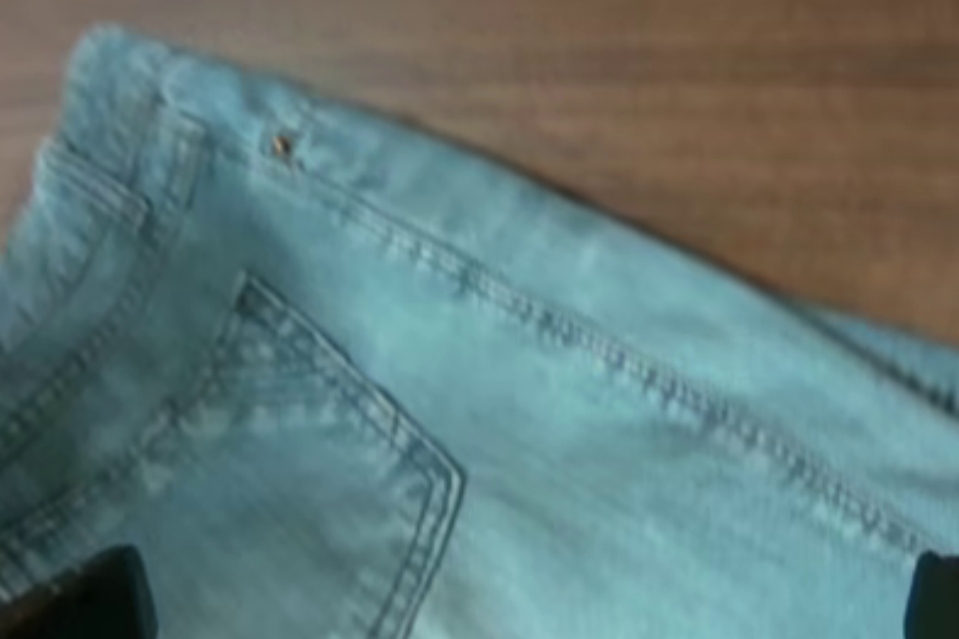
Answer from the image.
What's the horizontal offset of the back pocket from the tool tip in this view in centimetres? Roughly is fine. -> From here, 10 cm to the left.
How far does the hand need to go straight ahead to be even with the back pocket in centimetres? Roughly is fine. -> 16 cm or so.
